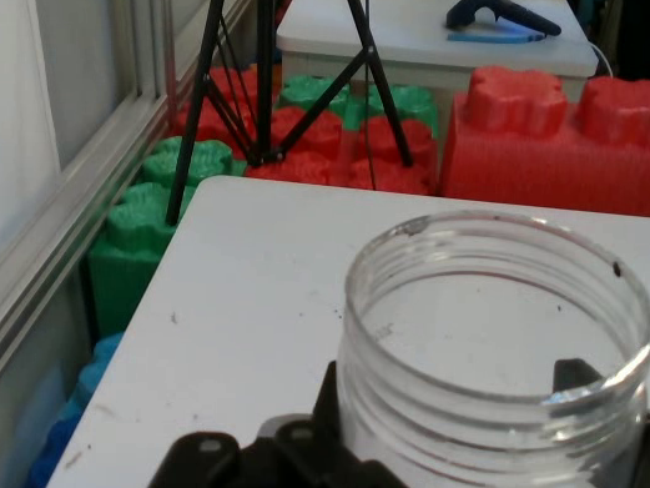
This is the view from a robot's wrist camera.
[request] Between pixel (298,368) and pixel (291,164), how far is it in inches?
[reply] About 19.3 in, straight-line.
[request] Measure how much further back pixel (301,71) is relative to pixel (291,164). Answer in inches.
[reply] Close to 13.2 in.
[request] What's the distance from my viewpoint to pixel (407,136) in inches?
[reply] Close to 47.8 in.
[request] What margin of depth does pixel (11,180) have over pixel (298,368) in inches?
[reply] by 8.6 in
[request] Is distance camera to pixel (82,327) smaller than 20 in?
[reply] no
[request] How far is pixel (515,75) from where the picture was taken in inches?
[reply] That's 40.1 in.
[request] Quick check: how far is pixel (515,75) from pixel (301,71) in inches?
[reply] It comes to 20.8 in.
